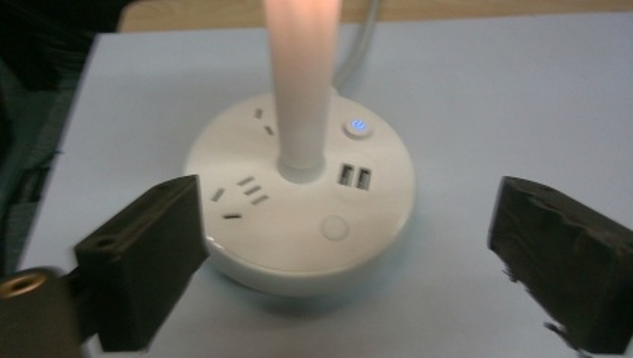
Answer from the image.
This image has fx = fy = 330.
point <350, 291> distance from viewpoint: 15.8 cm
point <393, 246> camera depth: 14.7 cm
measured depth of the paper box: paper box not found
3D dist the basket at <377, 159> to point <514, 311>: not visible
depth to the tiny blue light: 17.7 cm
